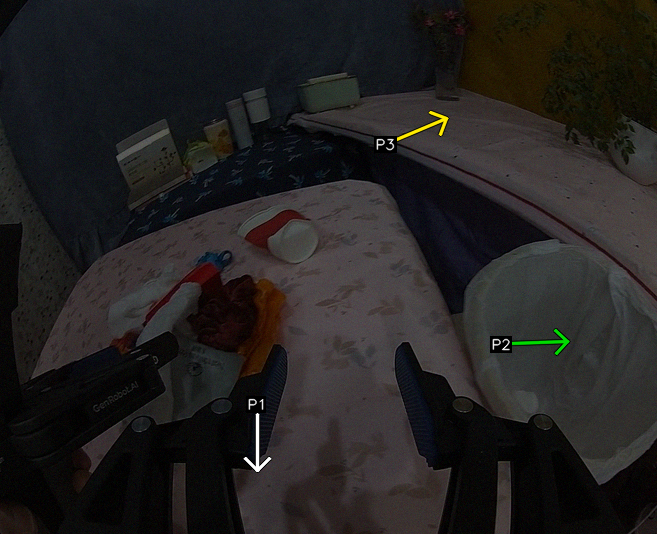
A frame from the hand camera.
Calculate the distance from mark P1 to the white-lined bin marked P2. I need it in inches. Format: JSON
{"answer_in": 15.9}
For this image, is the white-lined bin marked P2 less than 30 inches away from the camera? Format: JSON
{"answer": true}
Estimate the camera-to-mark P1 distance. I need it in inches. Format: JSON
{"answer_in": 6.4}
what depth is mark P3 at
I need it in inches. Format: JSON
{"answer_in": 25.1}
